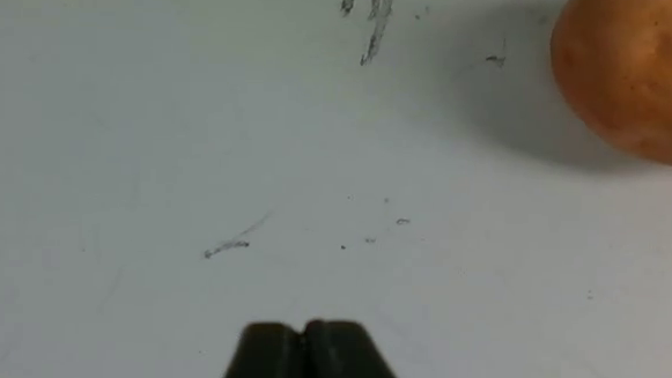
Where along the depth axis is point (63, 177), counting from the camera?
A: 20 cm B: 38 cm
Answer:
B
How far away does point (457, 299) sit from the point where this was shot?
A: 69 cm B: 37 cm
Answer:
B
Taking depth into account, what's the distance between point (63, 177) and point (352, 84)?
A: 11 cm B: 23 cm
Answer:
A
